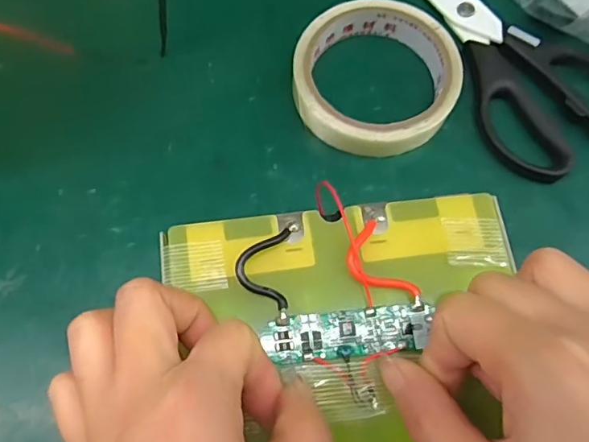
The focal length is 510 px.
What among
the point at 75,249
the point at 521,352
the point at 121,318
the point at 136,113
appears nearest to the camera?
the point at 521,352

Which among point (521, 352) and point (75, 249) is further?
point (75, 249)

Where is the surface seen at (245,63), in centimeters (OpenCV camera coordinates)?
(-3.1, -9.6, 31.7)

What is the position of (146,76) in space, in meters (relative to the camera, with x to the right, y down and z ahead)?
(-0.091, -0.088, 0.315)

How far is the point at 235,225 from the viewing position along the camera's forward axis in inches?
8.20

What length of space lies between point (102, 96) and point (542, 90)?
0.867ft

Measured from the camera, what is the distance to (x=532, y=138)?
31.2cm

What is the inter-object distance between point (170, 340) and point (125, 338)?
0.014 metres

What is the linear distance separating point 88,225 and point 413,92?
8.21 inches

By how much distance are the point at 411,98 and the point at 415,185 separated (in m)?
0.057

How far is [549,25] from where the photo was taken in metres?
0.326

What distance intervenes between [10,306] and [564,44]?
355 millimetres

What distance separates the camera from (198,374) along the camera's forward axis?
0.480ft

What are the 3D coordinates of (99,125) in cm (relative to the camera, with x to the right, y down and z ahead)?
(-11.7, -5.7, 30.4)

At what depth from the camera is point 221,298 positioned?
0.198 metres

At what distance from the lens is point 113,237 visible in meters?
0.280

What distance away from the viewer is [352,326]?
0.193m

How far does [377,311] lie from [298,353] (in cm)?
3.4

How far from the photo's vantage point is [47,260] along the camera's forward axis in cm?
27.3

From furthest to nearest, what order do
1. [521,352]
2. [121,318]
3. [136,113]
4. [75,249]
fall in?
[136,113], [75,249], [121,318], [521,352]

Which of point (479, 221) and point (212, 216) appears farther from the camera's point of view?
point (212, 216)

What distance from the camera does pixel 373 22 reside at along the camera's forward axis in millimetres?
322

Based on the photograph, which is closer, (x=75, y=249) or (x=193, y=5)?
(x=75, y=249)
